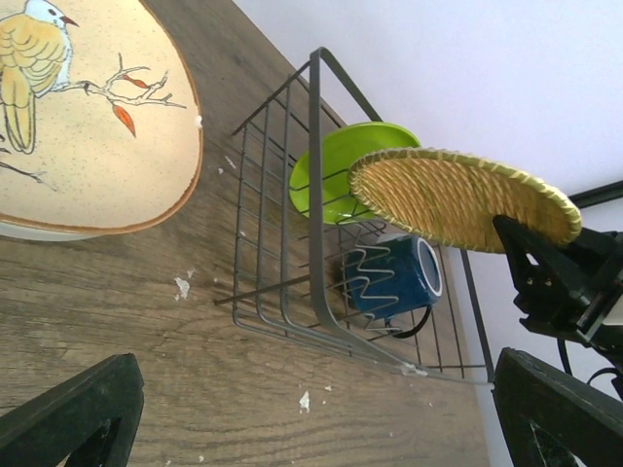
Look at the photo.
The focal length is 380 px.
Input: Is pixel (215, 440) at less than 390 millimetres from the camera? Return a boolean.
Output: True
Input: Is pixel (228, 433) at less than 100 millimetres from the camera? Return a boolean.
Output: False
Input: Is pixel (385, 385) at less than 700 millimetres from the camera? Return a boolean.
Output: True
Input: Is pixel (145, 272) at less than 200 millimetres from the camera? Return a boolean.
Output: False
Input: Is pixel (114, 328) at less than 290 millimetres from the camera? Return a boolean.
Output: True
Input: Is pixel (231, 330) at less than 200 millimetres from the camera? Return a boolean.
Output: False
